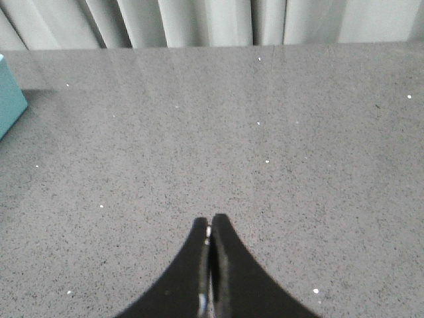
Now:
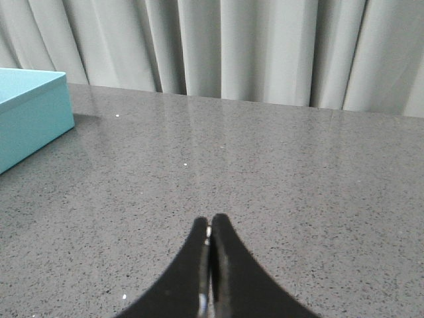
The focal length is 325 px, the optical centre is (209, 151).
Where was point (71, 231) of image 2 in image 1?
[59, 216]
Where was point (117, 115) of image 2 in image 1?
[67, 85]
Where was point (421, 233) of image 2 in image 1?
[344, 163]
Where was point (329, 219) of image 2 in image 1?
[274, 164]
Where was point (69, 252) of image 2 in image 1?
[63, 236]
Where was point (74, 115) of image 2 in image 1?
[24, 92]
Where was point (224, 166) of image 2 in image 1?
[182, 127]
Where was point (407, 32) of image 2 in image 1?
out of view
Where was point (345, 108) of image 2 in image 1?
[285, 43]
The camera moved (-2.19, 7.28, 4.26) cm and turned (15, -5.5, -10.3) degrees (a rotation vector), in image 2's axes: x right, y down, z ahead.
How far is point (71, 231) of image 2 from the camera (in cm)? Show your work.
In image 1: (59, 216)
Lens distortion: small
With the camera's turn undone = (59, 216) rotated by (-15, 5.5, 10.3) degrees = (68, 279)
Shift in y = 279 - 231 = 48 px
Pixels from centre = 279 - 151 = 128 px
Depth = (focal length * move down - pixels from centre * move ahead) / shift = (325 * 7.28 - 128 * 4.26) / 48 = (2366 - 545.28) / 48 = 1820.72 / 48 = 37.9 cm
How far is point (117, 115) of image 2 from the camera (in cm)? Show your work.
In image 1: (67, 85)
Lens distortion: small
With the camera's turn undone = (67, 85) rotated by (-15, 5.5, 10.3) degrees = (112, 151)
Shift in y = 151 - 115 = 36 px
Pixels from centre = 151 - 151 = 0 px
Depth = (focal length * move down - pixels from centre * move ahead) / shift = (325 * 7.28 - 0 * 4.26) / 36 = (2366 - 0) / 36 = 2366 / 36 = 65.7 cm
